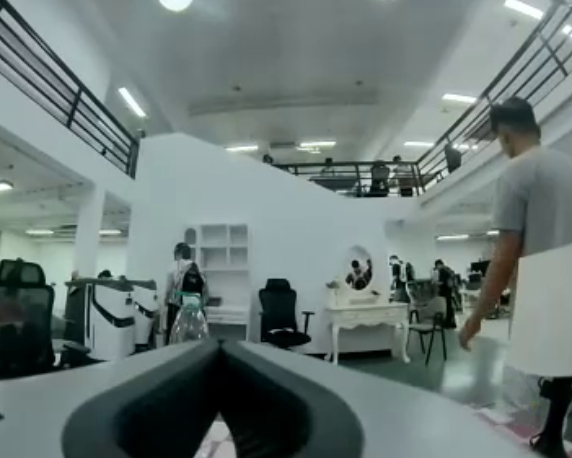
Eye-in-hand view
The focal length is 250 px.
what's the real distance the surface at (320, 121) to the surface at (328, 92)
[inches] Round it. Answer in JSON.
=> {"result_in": 46}
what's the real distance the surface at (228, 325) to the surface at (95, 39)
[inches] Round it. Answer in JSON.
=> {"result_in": 197}
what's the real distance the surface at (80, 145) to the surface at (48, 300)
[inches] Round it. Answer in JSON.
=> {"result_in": 84}
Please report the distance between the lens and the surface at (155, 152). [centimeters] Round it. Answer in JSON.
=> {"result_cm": 370}
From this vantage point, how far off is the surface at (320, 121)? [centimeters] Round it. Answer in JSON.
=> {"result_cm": 726}
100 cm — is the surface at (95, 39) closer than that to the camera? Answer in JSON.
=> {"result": false}
